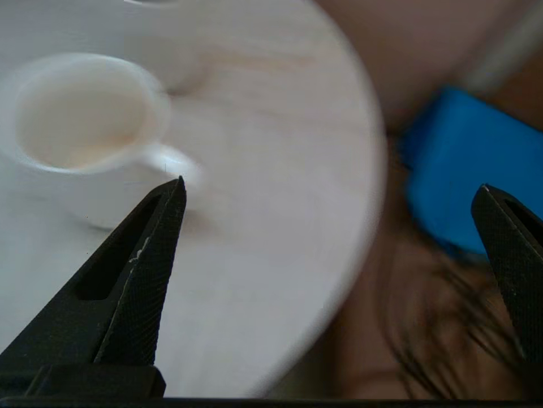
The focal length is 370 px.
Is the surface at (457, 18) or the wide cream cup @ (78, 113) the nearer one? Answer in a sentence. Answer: When the surface at (457, 18) and the wide cream cup @ (78, 113) are compared by distance to the camera, the closer is the wide cream cup @ (78, 113).
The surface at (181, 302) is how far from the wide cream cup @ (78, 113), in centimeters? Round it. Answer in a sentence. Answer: Between the wide cream cup @ (78, 113) and the surface at (181, 302), the distance is 15 centimetres.
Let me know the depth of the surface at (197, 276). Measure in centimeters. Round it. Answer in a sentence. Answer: From the viewpoint of this photo, the surface at (197, 276) is 28 centimetres away.
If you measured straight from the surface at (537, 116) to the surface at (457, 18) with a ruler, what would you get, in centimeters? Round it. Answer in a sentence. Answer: Between the surface at (537, 116) and the surface at (457, 18), the distance is 22 centimetres.
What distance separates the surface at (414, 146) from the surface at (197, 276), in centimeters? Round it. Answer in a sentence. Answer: From the surface at (414, 146) to the surface at (197, 276) it is 54 centimetres.
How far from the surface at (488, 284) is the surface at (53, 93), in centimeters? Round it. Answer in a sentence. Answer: In the real scene, the surface at (53, 93) and the surface at (488, 284) are separated by 63 centimetres, point to point.
